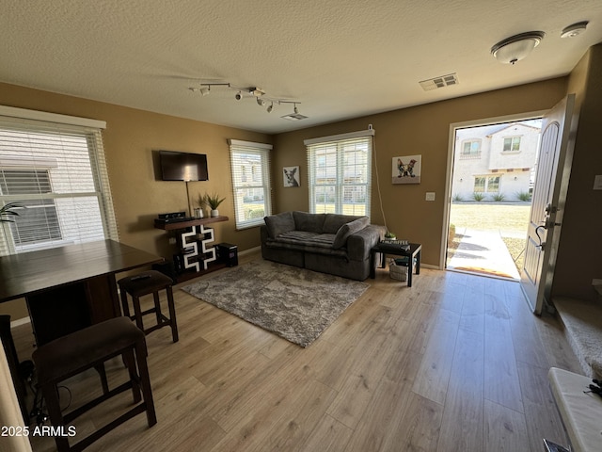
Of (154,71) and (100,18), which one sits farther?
(154,71)

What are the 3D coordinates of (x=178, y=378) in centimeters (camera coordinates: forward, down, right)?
(186, 117, -94)

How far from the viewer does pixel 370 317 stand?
2566 millimetres

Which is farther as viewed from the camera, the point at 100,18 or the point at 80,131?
the point at 80,131

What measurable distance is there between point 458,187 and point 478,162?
1224mm

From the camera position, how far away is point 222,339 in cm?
230

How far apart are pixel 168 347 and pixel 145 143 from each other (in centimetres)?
287

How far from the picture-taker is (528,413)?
1.48m

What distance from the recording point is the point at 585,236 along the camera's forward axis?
2379 millimetres

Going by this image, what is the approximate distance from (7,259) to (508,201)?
12.9 metres

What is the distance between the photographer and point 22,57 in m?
2.01

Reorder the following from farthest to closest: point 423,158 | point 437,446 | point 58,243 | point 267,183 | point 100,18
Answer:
point 267,183
point 423,158
point 58,243
point 100,18
point 437,446

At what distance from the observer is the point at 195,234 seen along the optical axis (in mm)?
3949

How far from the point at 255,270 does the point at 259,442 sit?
9.00ft

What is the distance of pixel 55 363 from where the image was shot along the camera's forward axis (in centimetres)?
119

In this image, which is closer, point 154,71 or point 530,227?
point 154,71

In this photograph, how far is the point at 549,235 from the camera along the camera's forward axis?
2312mm

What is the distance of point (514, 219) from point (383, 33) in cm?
708

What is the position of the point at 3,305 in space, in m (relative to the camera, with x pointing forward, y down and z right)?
(2.59, 0.85, -3.19)

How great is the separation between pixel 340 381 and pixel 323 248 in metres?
2.08

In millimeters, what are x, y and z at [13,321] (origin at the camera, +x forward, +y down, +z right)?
(2641, 1041, -3134)

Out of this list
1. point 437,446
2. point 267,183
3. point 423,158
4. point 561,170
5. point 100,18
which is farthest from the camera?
point 267,183

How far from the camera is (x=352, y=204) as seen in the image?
15.2 feet
